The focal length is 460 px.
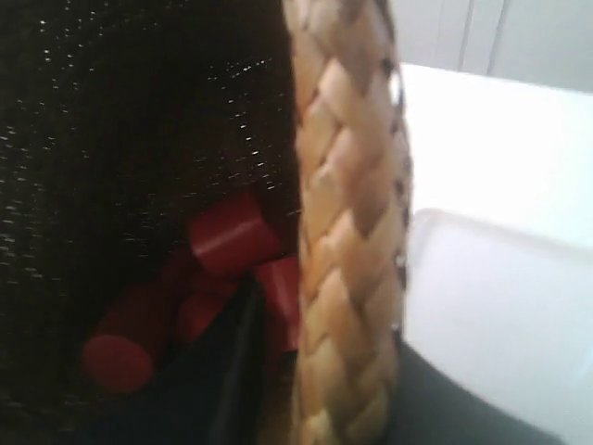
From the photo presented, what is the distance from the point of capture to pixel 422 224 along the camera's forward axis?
19.61 inches

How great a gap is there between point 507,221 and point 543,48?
10.42 inches

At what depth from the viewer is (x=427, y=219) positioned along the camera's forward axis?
19.77 inches

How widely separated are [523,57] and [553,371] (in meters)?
0.42

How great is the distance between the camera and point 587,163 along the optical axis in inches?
20.82

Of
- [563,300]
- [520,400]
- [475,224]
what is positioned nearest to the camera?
[520,400]

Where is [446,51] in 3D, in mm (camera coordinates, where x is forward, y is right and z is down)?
(654, 215, -216)

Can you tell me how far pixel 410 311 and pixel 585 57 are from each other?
1.365 feet

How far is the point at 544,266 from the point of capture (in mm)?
447

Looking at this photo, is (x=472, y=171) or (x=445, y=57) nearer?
(x=472, y=171)

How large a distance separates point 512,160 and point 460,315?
22.3cm

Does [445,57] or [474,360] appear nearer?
[474,360]

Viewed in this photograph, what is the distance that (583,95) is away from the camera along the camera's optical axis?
23.98 inches

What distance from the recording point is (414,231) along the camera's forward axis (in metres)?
0.49

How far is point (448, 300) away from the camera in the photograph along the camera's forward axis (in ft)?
1.43

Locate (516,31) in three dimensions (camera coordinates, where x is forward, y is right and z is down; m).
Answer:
(0.597, 0.286, -0.222)

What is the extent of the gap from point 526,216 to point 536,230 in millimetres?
19

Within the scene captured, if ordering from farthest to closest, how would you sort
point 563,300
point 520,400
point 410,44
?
point 410,44
point 563,300
point 520,400

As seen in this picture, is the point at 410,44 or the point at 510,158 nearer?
the point at 510,158

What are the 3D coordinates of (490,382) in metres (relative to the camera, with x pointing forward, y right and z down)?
(0.382, 0.162, 0.148)

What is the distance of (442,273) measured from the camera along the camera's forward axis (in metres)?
0.46

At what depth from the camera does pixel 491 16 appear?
0.60 m

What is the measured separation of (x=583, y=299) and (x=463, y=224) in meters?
0.13
